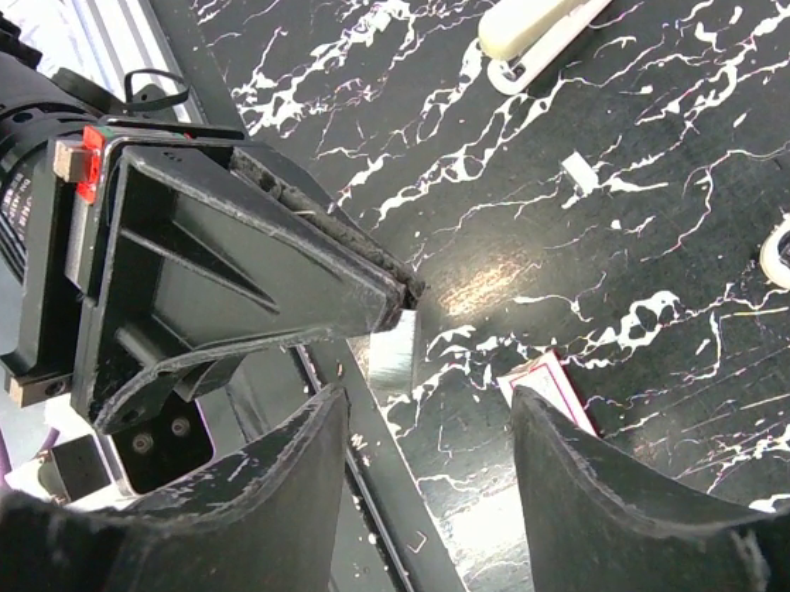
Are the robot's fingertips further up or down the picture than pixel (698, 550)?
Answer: Up
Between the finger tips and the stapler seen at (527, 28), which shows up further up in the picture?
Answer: The stapler seen at (527, 28)
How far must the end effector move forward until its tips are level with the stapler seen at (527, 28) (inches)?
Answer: 10.6 inches
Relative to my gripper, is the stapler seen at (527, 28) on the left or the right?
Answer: Right
